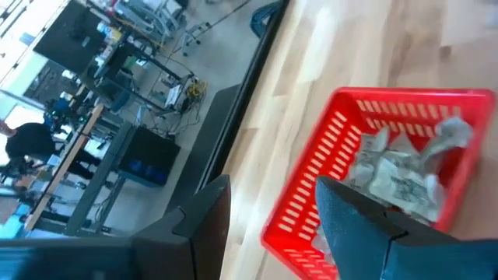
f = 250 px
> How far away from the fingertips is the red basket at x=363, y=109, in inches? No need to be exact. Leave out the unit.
6
